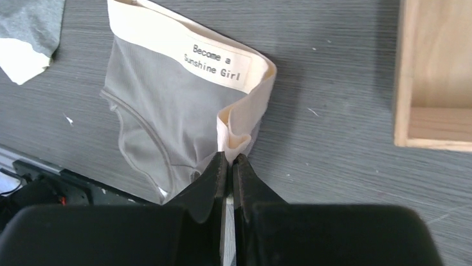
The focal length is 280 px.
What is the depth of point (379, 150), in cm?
21.7
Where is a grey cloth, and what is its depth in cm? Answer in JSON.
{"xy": [166, 103], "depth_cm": 28.6}
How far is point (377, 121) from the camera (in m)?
0.21
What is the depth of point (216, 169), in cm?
11.2
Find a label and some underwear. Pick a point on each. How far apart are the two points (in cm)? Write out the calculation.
Label: pixel (220, 65), depth ≈ 23.4 cm
Underwear: pixel (187, 87), depth ≈ 26.9 cm
Difference across the image ≈ 3.6 cm
Depth difference = 26.9 - 23.4 = 3.5 cm
Distance = √(difference across the image² + depth difference²) = √(3.6² + 3.5²) = 5.0 cm
